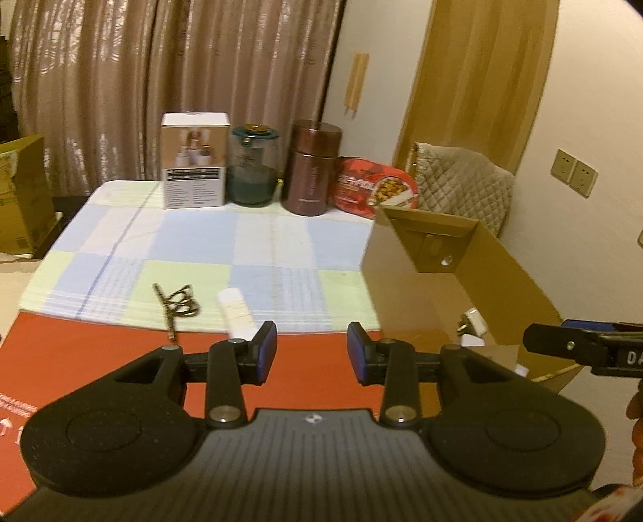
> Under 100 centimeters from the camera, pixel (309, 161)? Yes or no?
yes
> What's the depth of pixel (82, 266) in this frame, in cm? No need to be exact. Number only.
39
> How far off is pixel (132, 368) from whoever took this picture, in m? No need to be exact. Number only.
0.08
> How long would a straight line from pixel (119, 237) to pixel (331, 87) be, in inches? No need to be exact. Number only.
46
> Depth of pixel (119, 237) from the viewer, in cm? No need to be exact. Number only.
47
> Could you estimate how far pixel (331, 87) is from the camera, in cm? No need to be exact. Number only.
125
